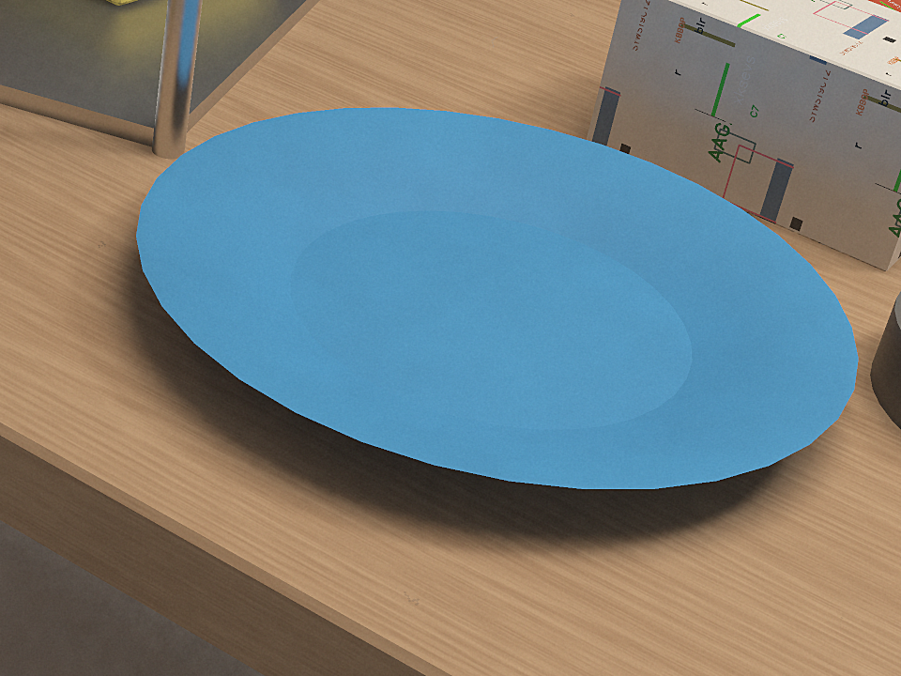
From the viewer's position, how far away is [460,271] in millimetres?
533

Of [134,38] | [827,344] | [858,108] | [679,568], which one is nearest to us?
[679,568]

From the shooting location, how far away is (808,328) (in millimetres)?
520

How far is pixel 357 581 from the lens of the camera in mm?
405

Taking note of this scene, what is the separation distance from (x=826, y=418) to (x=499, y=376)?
9.1cm

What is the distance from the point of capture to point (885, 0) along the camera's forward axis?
32.55 inches

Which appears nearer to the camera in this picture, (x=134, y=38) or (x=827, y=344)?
(x=827, y=344)

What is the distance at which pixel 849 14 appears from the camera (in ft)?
2.057

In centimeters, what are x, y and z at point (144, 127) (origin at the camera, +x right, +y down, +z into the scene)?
(-10.2, -7.0, 57.2)

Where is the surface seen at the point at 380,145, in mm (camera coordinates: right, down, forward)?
(-23, -65, 577)

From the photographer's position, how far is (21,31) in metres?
0.618

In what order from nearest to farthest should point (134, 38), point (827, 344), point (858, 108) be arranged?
point (827, 344) → point (858, 108) → point (134, 38)

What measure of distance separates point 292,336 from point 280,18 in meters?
0.234

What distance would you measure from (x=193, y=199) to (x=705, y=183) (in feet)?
0.660

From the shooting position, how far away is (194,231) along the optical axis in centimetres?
50.2

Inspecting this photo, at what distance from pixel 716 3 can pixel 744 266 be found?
112 mm

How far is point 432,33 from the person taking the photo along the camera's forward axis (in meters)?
0.710

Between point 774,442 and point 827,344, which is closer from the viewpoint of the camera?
point 774,442

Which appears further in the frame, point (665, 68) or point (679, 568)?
point (665, 68)

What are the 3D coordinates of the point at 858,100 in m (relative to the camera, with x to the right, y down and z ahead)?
(0.138, -0.080, 0.581)

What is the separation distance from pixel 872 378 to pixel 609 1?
30.8 centimetres

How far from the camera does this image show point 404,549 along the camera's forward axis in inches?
16.47

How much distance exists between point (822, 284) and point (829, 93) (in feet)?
0.269
